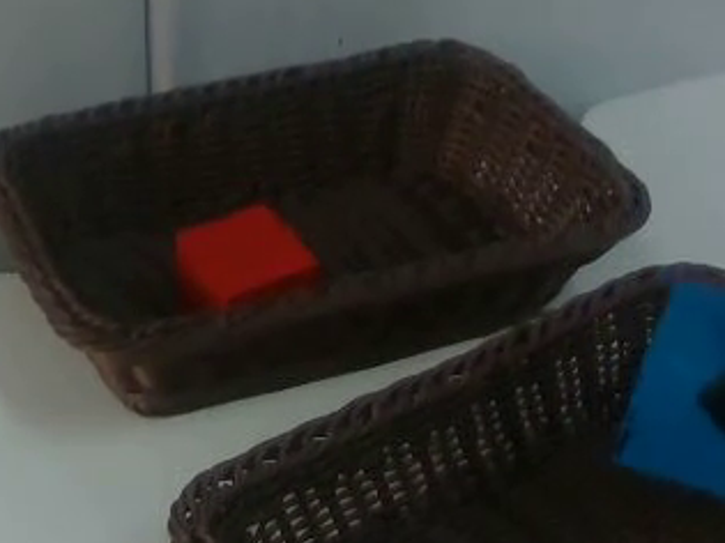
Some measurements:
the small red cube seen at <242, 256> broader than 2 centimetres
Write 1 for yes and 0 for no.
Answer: 1
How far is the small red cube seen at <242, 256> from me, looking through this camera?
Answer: ~64 centimetres
